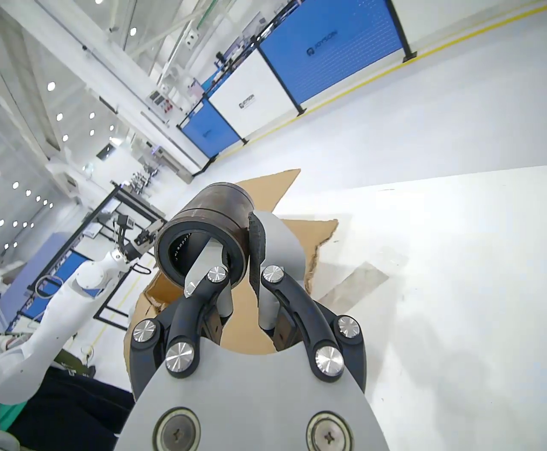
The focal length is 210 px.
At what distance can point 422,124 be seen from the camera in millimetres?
1332

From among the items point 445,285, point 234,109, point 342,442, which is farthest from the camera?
point 234,109

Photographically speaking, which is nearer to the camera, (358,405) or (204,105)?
(358,405)

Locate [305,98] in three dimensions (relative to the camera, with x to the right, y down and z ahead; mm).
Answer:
(634, -1787, 2906)

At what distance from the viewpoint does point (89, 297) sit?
550 millimetres

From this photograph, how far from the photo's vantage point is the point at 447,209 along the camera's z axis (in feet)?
1.028

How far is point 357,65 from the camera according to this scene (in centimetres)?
226.8

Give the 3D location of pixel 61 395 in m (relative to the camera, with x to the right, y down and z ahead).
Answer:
(-0.678, 0.591, 0.647)

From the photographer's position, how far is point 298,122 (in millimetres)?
2946

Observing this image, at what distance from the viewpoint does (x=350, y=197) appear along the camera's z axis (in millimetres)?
471

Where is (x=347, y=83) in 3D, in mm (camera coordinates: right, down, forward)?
(1083, -1744, 2478)

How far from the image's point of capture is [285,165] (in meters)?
2.391

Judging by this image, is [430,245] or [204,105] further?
[204,105]

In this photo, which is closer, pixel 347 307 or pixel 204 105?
pixel 347 307

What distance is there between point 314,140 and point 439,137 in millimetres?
1276

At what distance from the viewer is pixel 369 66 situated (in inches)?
87.21

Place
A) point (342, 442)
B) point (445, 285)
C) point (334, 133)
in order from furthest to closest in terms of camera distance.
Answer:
point (334, 133)
point (445, 285)
point (342, 442)

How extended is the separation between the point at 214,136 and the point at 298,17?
8.994 ft

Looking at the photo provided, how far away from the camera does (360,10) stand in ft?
6.056

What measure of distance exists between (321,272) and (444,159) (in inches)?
47.97

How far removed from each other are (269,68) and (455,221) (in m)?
3.321

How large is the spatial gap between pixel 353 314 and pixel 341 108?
2591 millimetres

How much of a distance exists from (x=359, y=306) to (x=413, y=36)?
2810mm
